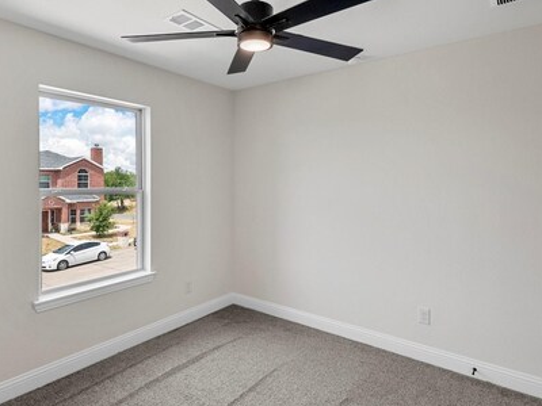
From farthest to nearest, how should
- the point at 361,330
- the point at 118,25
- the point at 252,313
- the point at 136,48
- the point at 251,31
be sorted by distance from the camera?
the point at 252,313 > the point at 361,330 > the point at 136,48 > the point at 118,25 > the point at 251,31

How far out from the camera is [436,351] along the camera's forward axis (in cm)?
320

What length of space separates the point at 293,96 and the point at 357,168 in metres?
1.03

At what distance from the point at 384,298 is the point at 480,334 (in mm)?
754

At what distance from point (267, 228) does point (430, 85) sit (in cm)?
213

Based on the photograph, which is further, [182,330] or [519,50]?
[182,330]

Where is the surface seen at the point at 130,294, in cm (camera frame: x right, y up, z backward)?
(-127, -82, -340)

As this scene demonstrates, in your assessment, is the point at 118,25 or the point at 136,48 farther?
the point at 136,48

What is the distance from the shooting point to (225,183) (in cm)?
438

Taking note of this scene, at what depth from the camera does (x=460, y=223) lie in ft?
10.0

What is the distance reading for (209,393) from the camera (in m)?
2.72

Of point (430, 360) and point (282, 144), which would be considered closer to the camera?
point (430, 360)

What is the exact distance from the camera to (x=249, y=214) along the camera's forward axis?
4368 mm

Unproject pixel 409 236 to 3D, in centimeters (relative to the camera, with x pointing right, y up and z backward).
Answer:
(116, -27, -330)

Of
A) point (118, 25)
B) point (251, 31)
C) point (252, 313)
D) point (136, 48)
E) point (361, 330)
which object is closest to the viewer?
point (251, 31)

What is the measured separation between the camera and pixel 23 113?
258cm

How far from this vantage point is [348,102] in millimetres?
3553

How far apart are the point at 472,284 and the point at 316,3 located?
2.47 metres

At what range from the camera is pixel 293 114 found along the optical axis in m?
3.93

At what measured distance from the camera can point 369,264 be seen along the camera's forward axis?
3542 millimetres

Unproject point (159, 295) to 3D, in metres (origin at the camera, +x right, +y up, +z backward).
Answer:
(-1.09, -0.89, -3.67)

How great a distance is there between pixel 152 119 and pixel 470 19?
8.77ft

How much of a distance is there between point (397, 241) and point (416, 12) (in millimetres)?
1817
